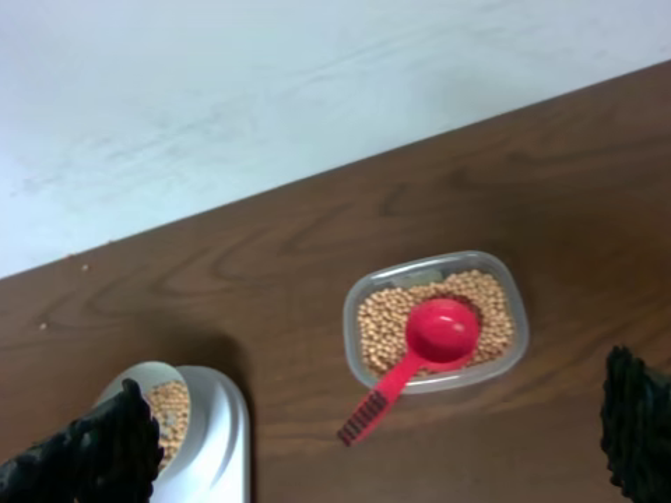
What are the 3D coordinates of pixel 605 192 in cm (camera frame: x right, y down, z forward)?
(29.7, -6.5, 47.9)

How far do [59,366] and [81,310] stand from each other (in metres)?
0.080

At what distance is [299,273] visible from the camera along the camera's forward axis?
565 mm

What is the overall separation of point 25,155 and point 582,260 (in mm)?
641

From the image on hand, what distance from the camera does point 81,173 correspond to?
0.587 metres

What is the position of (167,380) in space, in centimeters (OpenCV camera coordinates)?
(-16.9, 13.0, 46.7)

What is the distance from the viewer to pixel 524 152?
1.765 ft

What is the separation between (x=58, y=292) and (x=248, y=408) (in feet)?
1.289

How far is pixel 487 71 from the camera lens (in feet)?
1.684

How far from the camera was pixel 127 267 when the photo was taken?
0.674 metres

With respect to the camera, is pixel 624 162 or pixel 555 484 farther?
pixel 624 162

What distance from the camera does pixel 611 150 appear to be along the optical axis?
1.642ft

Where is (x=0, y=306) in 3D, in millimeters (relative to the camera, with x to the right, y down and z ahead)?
(-519, 86, 732)

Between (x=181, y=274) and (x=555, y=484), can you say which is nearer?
(x=555, y=484)

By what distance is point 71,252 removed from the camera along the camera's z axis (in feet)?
2.378

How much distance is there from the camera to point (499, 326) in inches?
15.74

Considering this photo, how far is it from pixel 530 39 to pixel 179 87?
0.385 meters

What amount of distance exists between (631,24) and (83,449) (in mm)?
615

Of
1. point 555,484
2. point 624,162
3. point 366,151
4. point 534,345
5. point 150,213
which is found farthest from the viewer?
point 150,213

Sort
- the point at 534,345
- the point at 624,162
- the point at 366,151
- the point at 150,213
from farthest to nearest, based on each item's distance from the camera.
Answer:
the point at 150,213 → the point at 366,151 → the point at 624,162 → the point at 534,345

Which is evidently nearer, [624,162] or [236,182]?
[624,162]

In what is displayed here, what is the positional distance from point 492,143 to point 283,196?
287mm

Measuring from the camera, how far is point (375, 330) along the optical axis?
432 millimetres
